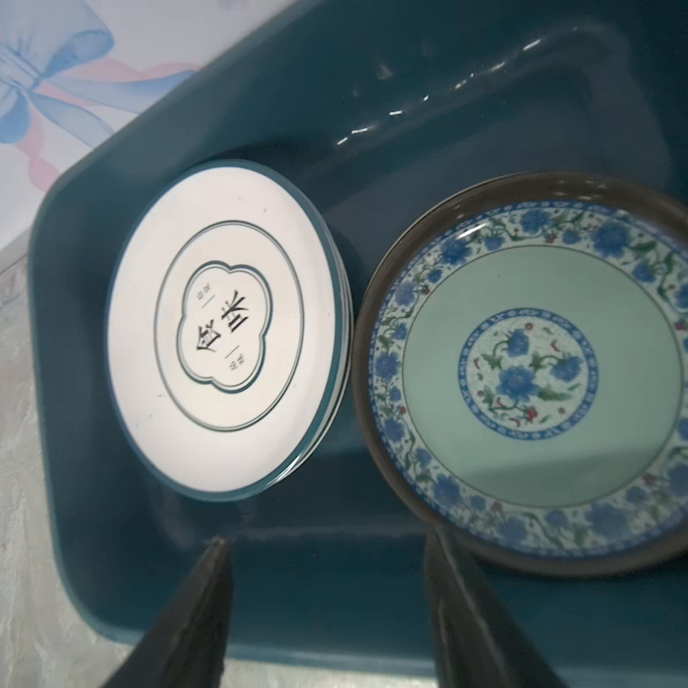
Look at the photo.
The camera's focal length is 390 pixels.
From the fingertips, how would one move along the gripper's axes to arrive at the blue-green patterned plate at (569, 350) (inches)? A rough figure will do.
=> The fingertips need to go 4 inches to the right, 0 inches up and 3 inches forward.
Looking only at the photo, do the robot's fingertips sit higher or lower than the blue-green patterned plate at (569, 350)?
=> In the photo, the robot's fingertips appear lower than the blue-green patterned plate at (569, 350).
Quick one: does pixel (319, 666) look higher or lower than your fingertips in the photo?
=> Pixel (319, 666) is lower in the photo.
